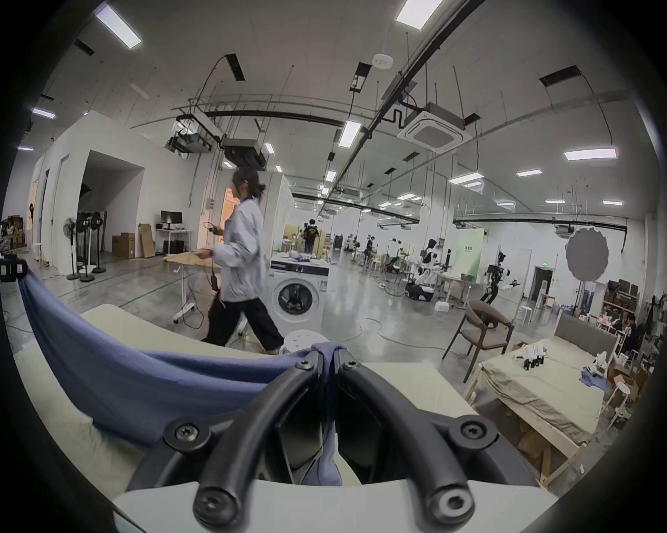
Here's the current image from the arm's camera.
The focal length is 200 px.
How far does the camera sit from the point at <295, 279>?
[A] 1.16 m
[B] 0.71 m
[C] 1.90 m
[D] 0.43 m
[C]
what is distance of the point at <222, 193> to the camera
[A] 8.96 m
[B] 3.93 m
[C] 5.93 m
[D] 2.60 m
[C]
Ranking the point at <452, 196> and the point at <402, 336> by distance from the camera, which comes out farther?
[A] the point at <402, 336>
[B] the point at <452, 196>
[B]
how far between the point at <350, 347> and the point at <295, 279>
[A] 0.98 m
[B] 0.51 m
[A]
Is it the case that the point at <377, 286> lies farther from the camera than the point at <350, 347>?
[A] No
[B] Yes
[B]
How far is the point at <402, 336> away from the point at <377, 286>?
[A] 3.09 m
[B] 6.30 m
[A]
